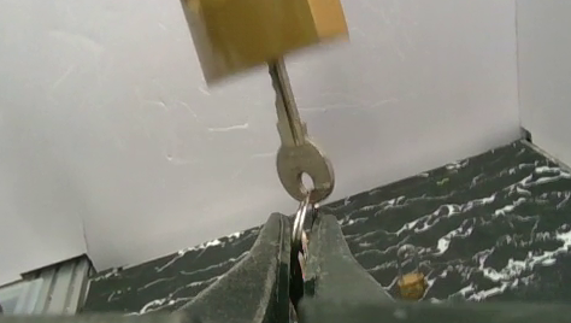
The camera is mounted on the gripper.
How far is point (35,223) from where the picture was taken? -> It's about 78.0 centimeters away.
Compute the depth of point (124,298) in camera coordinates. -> That's 71.9 centimeters.
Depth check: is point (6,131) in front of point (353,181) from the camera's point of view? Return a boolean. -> True
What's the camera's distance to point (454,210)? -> I'd say 71.0 centimeters.
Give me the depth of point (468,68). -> About 81.1 centimeters from the camera.
